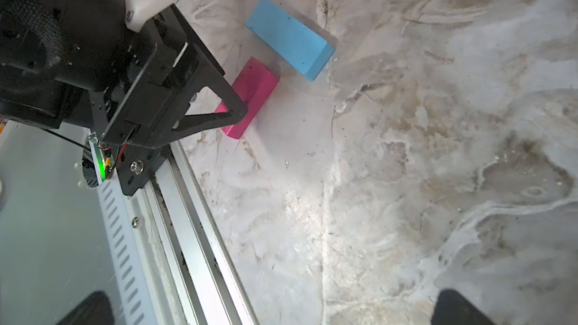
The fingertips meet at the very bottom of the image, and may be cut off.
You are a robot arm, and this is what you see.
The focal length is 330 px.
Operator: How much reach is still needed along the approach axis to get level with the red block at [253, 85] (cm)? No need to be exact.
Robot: 19
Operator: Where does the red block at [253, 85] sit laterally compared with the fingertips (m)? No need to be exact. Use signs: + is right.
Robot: -0.02
